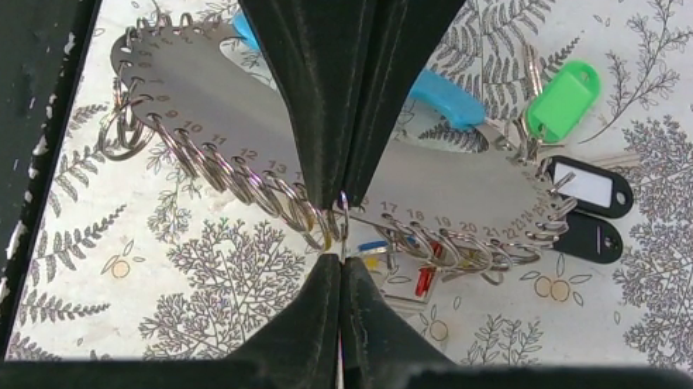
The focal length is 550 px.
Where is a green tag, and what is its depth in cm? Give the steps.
Pixel: (569, 96)
Edge pixels: (534, 136), (592, 69)
Size in the image = sqrt((592 - 534)**2 + (136 - 69)**2) = 89 px
Actual size ~ 4.0 cm
Depth = focal length * actual size / size in the image = 550 * 4.0 / 89 = 24.7 cm
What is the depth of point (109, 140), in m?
0.24
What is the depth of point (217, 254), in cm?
23.8
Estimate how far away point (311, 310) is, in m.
0.10
